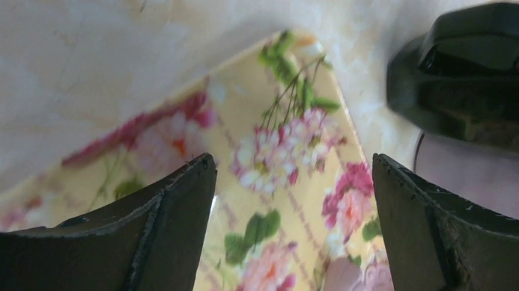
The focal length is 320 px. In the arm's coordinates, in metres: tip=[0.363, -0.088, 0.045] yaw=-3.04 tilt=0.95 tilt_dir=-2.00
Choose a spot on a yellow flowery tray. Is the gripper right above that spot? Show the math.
Yellow flowery tray: at (260, 114)
Spot straight below the gripper: (263, 153)
Offset right in the picture ≈ -0.002 m
Offset up in the picture ≈ 0.020 m
Picture right, in the arm's axes = (cos(yaw), sin(yaw)) = (cos(-3.04), sin(-3.04)) = (-0.995, -0.101)
Picture up, in the arm's axes = (-sin(yaw), cos(yaw)) = (0.101, -0.995)
Move = offset right · picture right + offset up · picture up = -0.002 · (-0.995, -0.101) + 0.020 · (0.101, -0.995) = (0.004, -0.020) m
Goal = tip + move = (0.363, -0.088) + (0.004, -0.020) = (0.367, -0.108) m
Length of the move = √(0.004² + (-0.020)²) = 0.02040 m
Lined up (within 0.02 m)? 0.02040 ≥ 0.02, so no
